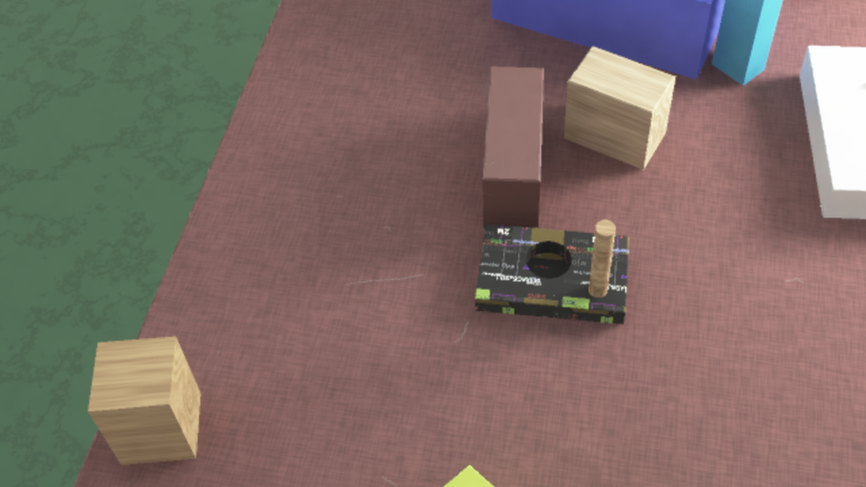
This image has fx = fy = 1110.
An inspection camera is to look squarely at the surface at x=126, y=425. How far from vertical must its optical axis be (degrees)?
90°
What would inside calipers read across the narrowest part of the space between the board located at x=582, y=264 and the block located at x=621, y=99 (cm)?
6 centimeters
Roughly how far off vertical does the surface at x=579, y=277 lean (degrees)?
90°
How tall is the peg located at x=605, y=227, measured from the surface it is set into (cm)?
6 centimeters
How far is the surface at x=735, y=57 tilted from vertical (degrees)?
0°
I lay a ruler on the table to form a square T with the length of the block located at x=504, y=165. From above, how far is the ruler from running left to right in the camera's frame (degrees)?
8°
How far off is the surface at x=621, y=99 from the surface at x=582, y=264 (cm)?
10 centimeters
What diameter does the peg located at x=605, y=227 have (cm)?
1 centimeter
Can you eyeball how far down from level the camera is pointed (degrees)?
54°
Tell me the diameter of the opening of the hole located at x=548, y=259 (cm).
3 centimeters
